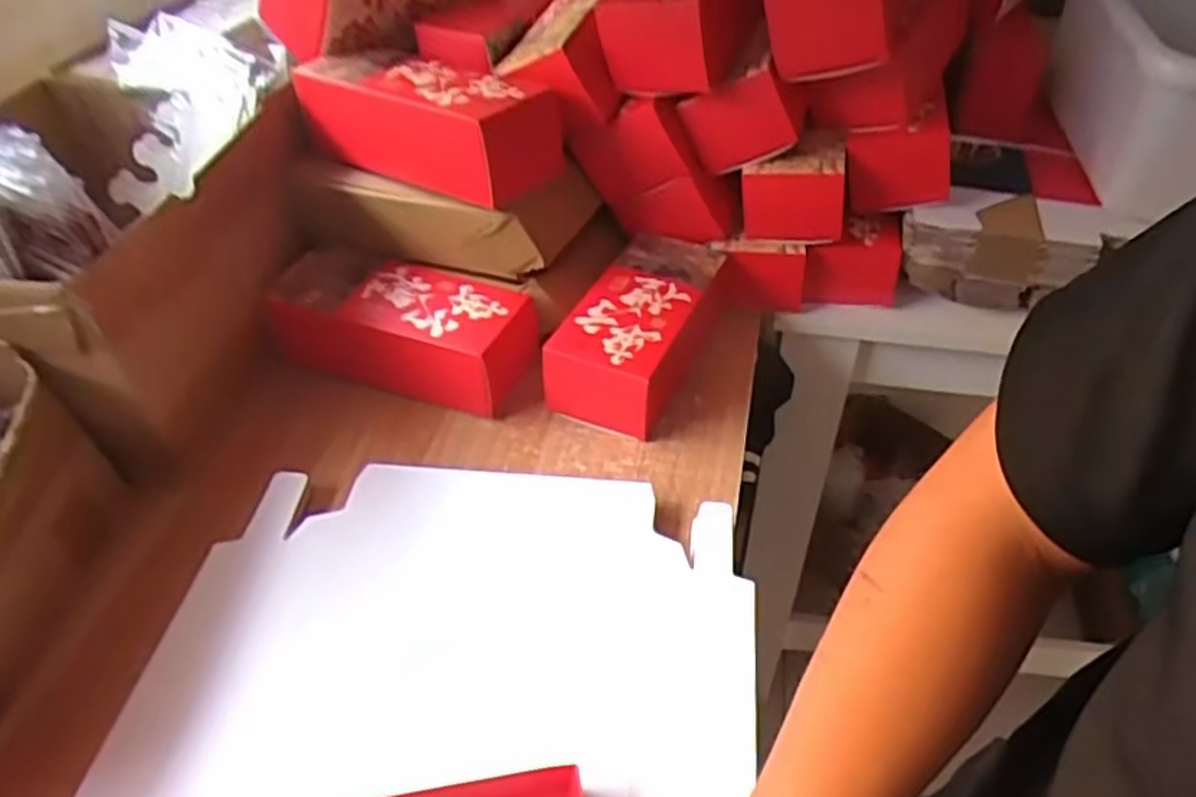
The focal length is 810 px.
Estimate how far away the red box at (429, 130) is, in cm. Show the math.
Opposite edges: (292, 81), (565, 164)
True size: about 23.0 cm
Apparent size = sqrt((565 - 292)^2 + (164 - 81)^2) = 285 px
Distance = focal length * true size / apparent size = 810 * 23.0 / 285 = 65.4 cm
